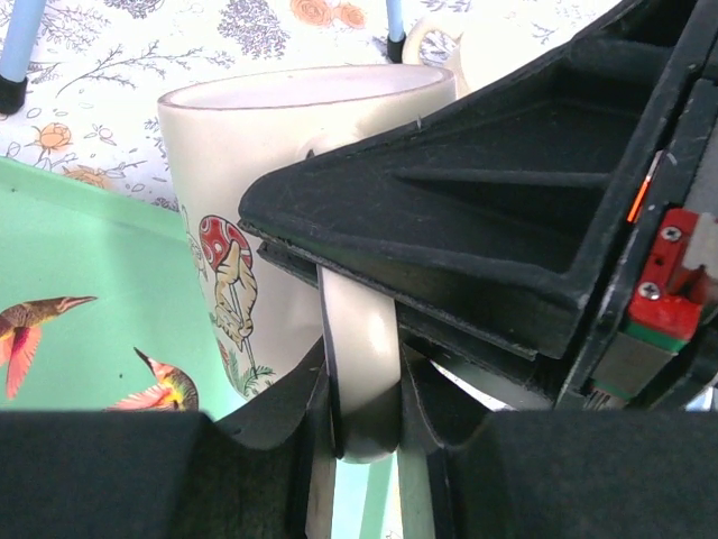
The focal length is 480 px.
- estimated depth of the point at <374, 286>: 3.9 inches.
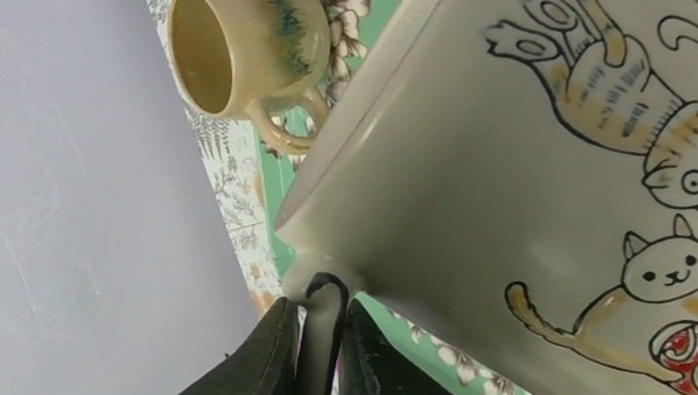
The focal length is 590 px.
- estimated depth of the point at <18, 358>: 22.7 inches.
